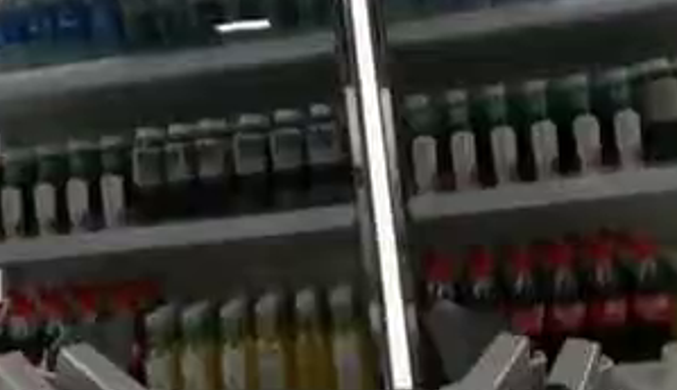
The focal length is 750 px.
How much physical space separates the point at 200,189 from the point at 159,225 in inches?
4.25

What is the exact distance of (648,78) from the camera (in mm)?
1421

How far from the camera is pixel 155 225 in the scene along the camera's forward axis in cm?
145.6

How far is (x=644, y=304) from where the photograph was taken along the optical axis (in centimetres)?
136.4

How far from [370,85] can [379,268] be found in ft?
1.016

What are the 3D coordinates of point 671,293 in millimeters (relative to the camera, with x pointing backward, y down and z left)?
(-1367, 170, -575)

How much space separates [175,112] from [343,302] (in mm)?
647

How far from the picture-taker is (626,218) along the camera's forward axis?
1686 mm

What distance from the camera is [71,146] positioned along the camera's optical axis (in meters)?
1.519

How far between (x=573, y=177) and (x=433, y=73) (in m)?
0.382

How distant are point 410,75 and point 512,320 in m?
0.540

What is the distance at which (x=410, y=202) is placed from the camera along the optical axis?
1.379m

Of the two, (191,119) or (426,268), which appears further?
(191,119)

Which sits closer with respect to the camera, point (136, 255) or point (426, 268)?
point (426, 268)

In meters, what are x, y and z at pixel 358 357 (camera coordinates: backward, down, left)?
(-1.396, 0.295, -0.034)

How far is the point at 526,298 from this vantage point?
1.391 m

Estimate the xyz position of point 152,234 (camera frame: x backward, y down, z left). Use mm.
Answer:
(-1445, 77, 364)

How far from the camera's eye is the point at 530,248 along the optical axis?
1466 millimetres

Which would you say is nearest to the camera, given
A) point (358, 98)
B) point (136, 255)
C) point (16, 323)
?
point (358, 98)

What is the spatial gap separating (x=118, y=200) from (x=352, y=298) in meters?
0.502

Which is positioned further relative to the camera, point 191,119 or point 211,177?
point 191,119

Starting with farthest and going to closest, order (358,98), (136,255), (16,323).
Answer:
(136,255) > (16,323) > (358,98)

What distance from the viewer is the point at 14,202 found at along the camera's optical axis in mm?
1493
